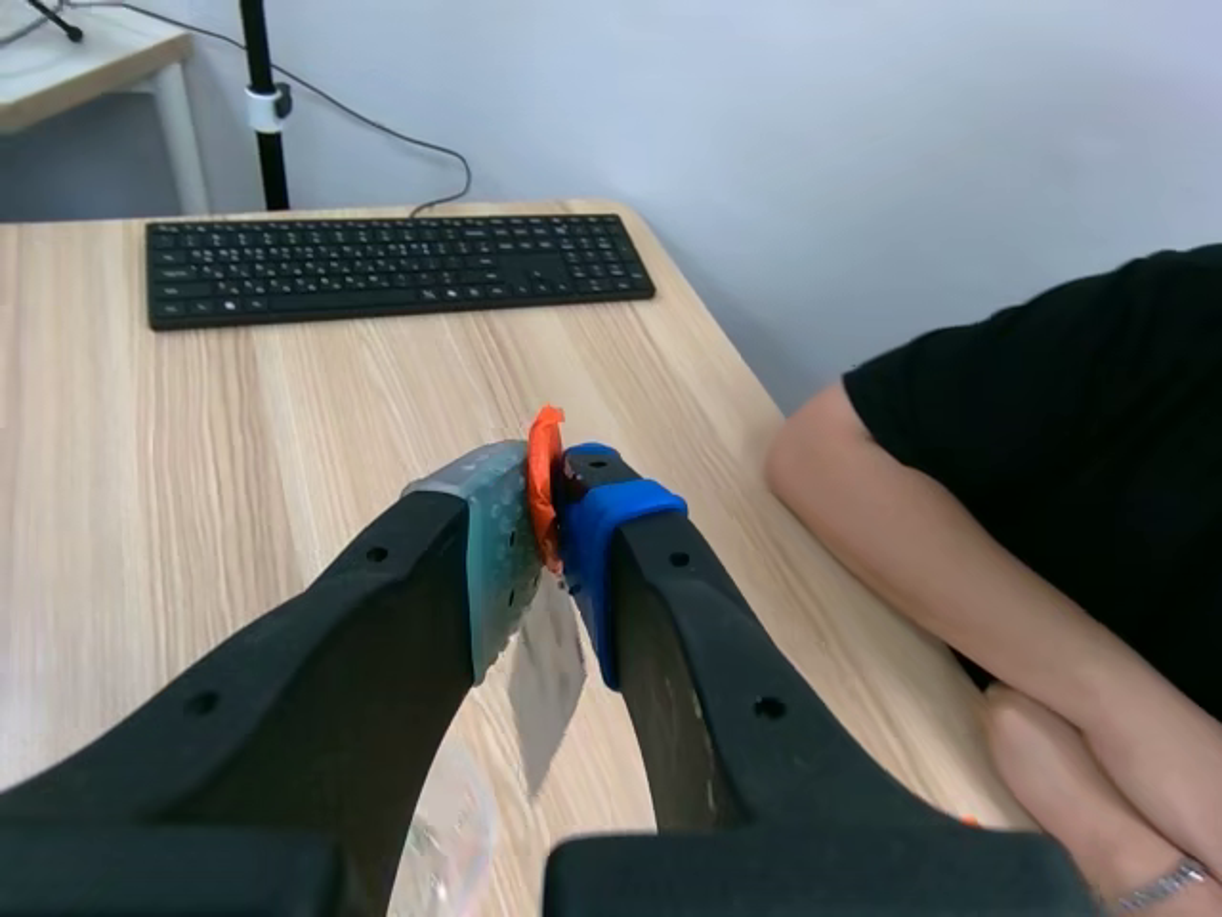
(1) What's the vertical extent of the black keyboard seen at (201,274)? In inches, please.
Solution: 0.7
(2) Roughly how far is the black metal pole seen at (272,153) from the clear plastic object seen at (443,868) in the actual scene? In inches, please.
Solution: 24.4
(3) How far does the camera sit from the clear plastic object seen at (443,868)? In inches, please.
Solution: 14.4
